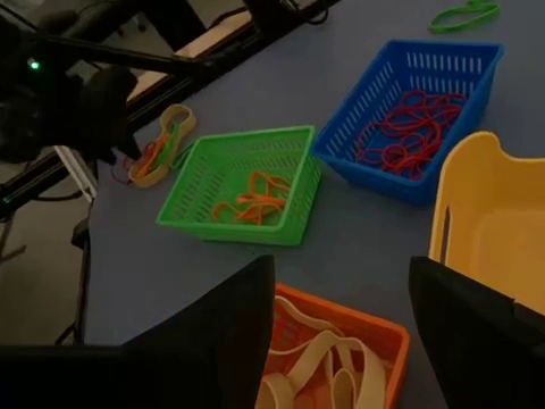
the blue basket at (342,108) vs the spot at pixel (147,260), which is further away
spot at pixel (147,260)
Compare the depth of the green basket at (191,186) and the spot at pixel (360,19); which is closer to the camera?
green basket at (191,186)
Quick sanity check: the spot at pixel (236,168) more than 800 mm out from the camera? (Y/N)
N
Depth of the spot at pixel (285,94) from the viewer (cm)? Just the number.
49.1
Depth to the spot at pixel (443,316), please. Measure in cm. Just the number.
8.1
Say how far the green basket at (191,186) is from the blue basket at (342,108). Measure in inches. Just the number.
7.2
